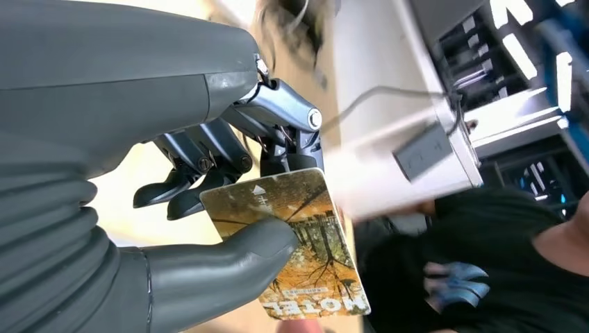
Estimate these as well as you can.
Estimate how far from the lens point x=449, y=21 is.
0.404 m

